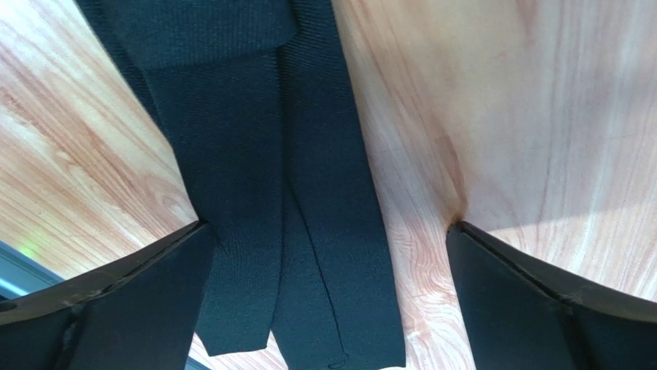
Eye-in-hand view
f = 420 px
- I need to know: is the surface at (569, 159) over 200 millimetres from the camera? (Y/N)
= N
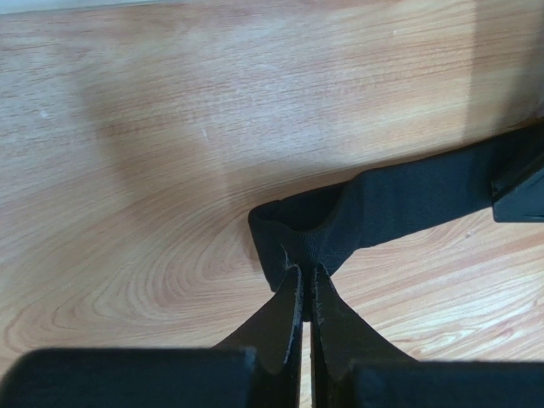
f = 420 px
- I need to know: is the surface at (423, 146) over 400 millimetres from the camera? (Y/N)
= N
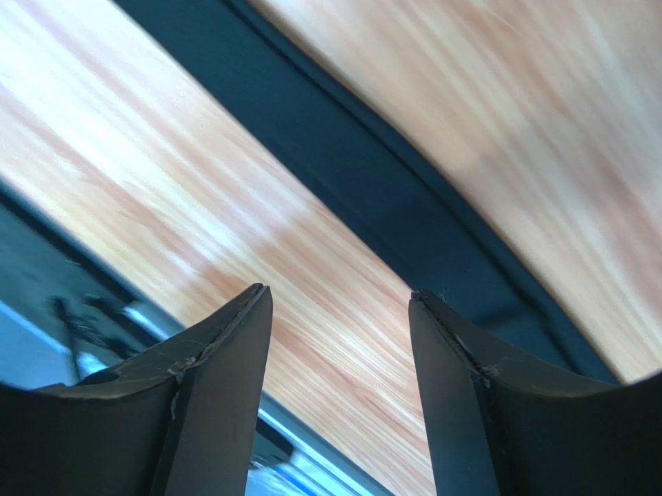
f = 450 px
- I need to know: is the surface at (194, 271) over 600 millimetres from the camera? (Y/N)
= N
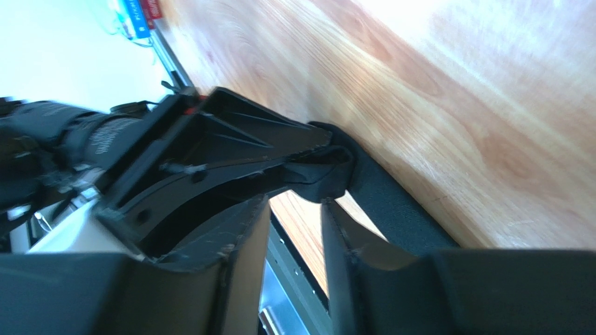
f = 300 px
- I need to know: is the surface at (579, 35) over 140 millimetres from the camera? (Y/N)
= N
